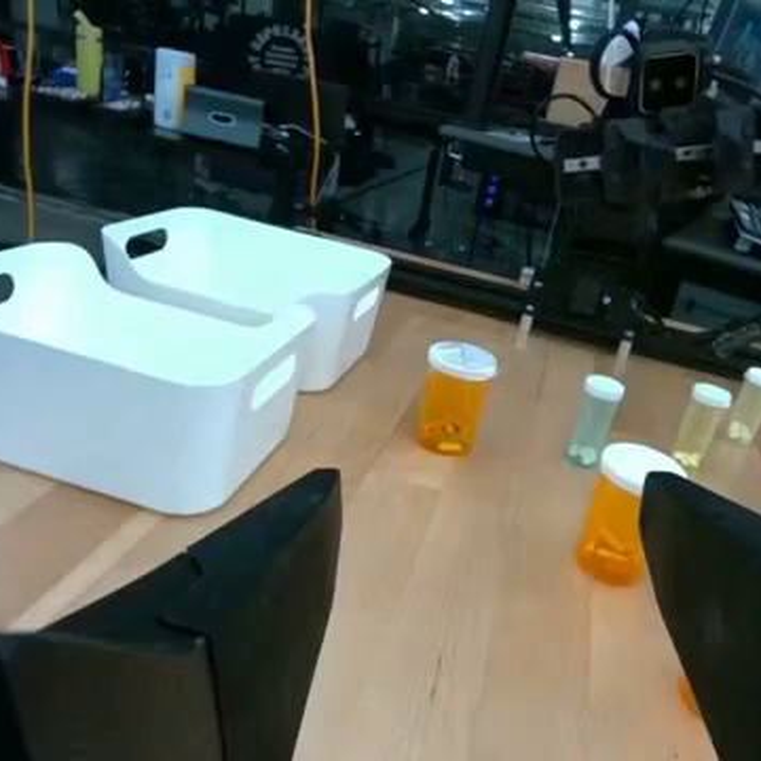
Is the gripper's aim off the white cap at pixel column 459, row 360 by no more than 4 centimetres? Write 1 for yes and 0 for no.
0
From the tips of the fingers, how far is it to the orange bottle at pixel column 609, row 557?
28 centimetres
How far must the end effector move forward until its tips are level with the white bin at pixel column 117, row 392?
21 centimetres
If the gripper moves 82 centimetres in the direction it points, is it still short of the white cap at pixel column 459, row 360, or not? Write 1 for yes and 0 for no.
0
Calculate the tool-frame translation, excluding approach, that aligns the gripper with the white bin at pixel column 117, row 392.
16 centimetres left; 6 centimetres down
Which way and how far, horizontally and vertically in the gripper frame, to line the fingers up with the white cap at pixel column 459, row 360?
1 centimetre right; 8 centimetres down
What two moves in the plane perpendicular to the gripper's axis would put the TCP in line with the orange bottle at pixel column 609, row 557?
9 centimetres right; 16 centimetres down
